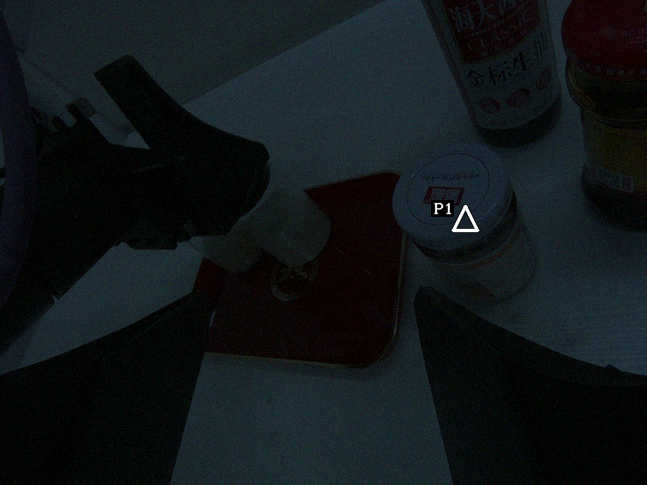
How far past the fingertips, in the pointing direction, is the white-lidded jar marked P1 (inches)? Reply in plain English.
Measured along the approach axis, the fingertips are short of the white-lidded jar marked P1 by 2.1 inches.

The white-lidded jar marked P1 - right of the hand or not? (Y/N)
Y

